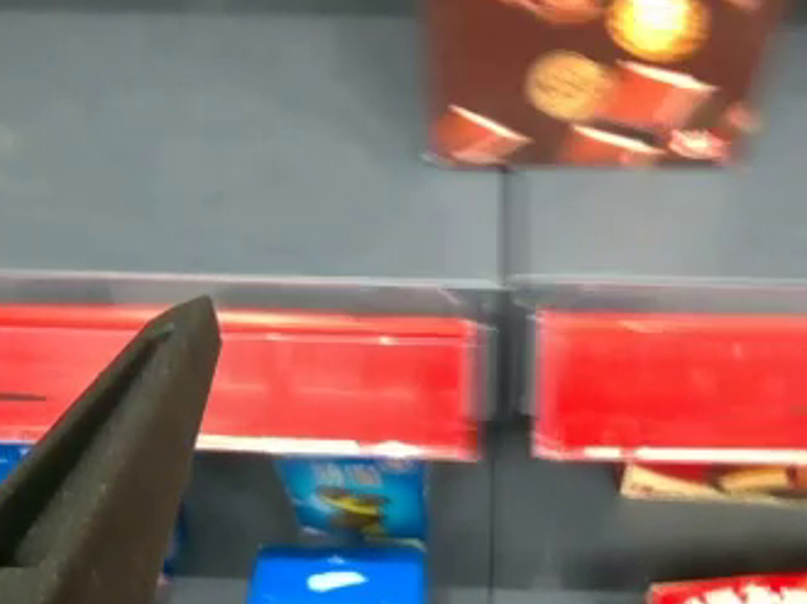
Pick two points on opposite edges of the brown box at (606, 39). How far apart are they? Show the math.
Actual span ≈ 9.2 cm
Edges: (426, 39), (769, 39)
Span in pixels = 769 - 426 = 343 px
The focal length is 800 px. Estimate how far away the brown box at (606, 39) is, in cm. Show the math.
Distance = focal length · actual span / span in pixels = 800 · 9.2 / 343 = 21.5 cm
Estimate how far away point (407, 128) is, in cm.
25.8
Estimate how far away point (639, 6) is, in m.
0.208
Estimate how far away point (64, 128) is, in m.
0.261
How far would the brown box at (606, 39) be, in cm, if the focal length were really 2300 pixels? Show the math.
Distance = focal length · actual span / span in pixels = 2300 · 9.2 / 343 = 61.7 cm
